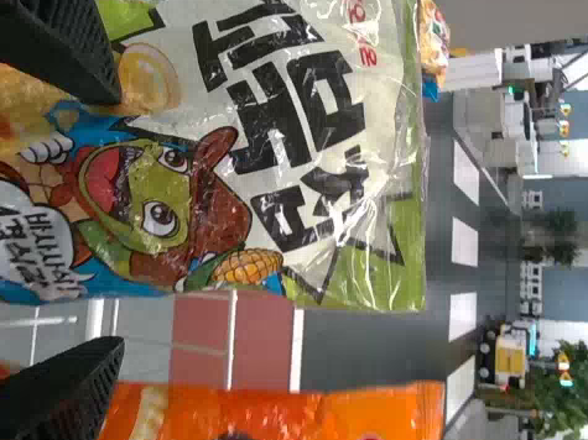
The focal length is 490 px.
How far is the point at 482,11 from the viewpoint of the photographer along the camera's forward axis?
1.693 meters

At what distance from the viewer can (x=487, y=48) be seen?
76.64 inches

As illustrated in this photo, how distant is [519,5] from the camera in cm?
163.2

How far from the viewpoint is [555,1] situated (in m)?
1.599

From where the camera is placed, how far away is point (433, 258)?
193.53 inches
